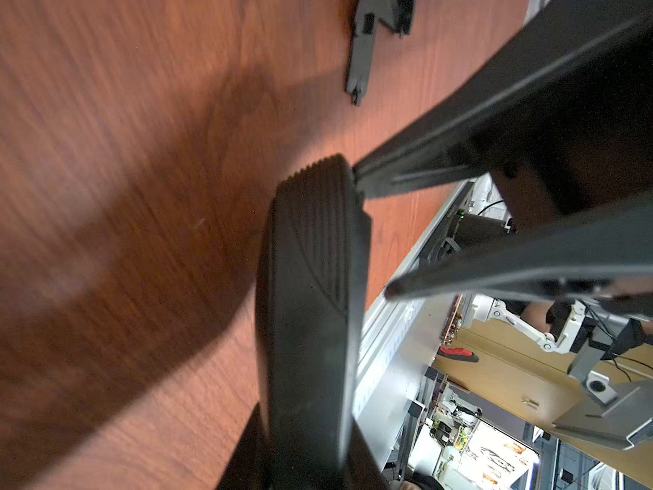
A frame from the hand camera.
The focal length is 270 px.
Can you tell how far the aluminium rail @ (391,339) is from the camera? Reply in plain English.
The z-distance from the camera to the aluminium rail @ (391,339) is 32.4 cm.
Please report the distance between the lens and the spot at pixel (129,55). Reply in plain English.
In camera coordinates, the spot at pixel (129,55) has a depth of 6.0 cm.
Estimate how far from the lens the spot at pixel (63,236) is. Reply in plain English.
The z-distance from the camera to the spot at pixel (63,236) is 5.8 cm.
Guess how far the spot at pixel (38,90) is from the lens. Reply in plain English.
From the lens, the spot at pixel (38,90) is about 4.9 cm away.
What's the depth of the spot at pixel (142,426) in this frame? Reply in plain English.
Looking through the camera, the spot at pixel (142,426) is about 8.9 cm away.
